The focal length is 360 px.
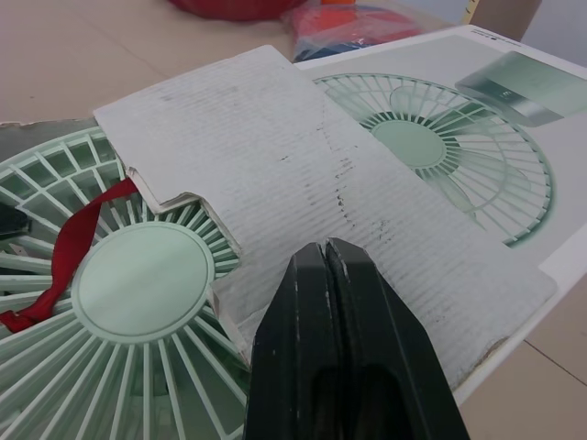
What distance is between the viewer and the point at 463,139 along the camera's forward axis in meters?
0.150

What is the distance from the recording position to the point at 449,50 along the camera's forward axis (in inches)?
8.21

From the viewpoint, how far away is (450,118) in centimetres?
16.0

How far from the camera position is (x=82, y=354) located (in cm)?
8.8

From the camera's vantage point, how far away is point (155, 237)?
0.361ft

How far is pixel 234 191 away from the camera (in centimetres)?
11.7

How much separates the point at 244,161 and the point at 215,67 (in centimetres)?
5.8

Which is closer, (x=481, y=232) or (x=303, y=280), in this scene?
(x=303, y=280)

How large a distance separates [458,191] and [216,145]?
3.46 inches

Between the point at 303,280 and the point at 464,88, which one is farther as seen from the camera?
the point at 464,88

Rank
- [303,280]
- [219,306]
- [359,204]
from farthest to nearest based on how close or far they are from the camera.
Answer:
[359,204] > [219,306] > [303,280]

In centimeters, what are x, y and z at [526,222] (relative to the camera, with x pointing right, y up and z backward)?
(8.0, 0.0, -12.1)

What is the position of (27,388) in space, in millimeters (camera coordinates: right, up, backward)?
(-62, -39, -84)

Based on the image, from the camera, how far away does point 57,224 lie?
0.120 m

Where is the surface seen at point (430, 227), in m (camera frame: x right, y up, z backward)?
(0.043, -0.002, -0.113)

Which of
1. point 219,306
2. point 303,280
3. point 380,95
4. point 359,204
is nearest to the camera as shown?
point 303,280

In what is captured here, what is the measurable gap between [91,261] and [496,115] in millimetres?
174

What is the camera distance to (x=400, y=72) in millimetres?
185

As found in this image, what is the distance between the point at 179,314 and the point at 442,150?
11.5 cm

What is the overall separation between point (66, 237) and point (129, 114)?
5.3cm

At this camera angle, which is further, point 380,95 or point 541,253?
point 380,95

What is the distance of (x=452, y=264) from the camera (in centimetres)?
10.5

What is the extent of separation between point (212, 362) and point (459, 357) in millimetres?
62
